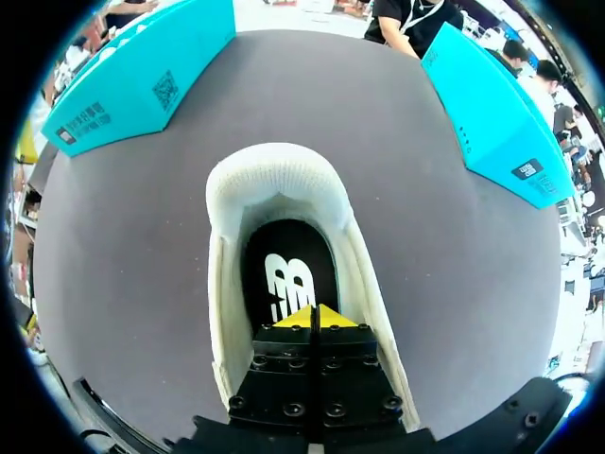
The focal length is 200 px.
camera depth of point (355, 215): 17.7 centimeters
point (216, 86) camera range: 19.4 centimeters
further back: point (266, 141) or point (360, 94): point (360, 94)
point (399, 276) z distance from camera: 17.1 centimeters
